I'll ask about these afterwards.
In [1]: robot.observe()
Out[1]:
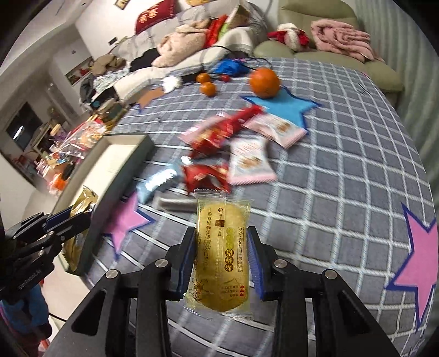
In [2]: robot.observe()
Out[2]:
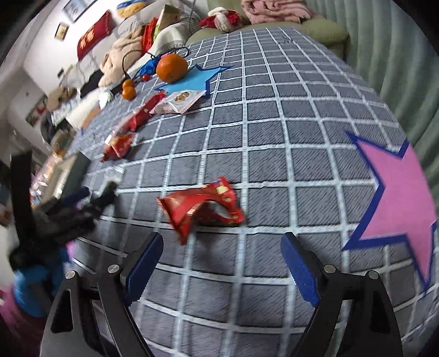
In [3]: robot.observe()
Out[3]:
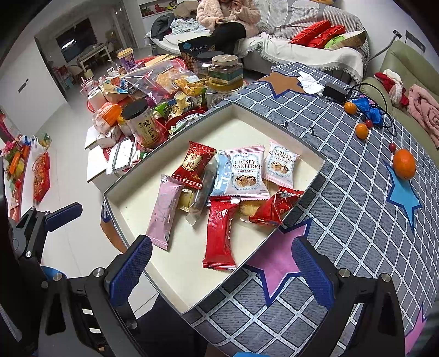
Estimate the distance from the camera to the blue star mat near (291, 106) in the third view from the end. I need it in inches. approximately 10.6 in
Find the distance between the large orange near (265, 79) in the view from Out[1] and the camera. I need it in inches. approximately 10.1 in
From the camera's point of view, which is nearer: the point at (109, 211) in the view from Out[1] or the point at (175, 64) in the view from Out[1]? the point at (109, 211) in the view from Out[1]
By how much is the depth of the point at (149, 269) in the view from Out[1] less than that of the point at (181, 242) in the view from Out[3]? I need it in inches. 5.3 in
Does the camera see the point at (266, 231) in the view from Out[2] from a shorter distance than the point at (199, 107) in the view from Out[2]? yes
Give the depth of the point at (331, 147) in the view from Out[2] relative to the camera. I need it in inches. approximately 5.2 in
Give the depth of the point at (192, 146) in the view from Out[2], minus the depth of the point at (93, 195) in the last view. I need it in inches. -30.6 in
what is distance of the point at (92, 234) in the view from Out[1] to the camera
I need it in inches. approximately 7.9 in
